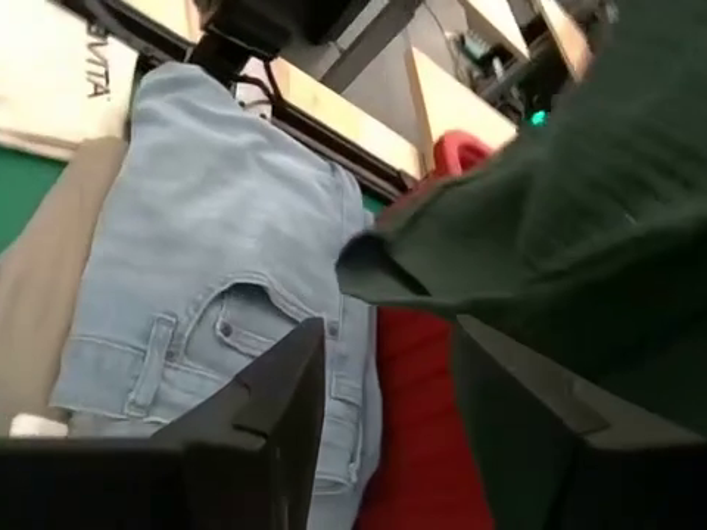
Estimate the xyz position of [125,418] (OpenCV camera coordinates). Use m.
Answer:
(-0.132, 0.089, 0.272)

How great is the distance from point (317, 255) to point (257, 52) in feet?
0.792

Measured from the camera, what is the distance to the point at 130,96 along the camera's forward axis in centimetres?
47.6

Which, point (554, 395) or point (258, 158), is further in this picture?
point (258, 158)

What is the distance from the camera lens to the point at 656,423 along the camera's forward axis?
0.062 meters

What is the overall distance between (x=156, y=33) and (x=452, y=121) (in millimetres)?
575

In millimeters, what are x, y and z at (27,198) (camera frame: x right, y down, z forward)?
(-263, -54, 374)

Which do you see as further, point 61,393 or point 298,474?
point 61,393

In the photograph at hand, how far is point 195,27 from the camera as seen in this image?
55.4 cm

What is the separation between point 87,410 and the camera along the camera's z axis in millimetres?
263

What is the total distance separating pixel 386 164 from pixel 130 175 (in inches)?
17.15

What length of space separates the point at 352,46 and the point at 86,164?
7.036 ft

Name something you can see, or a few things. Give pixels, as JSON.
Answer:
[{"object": "green cloth", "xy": [635, 221]}]

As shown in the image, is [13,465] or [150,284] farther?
[150,284]

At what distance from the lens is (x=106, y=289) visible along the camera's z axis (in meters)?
0.298

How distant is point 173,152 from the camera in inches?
14.45

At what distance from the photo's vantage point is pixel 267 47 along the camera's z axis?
0.481 m

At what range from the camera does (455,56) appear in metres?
3.396
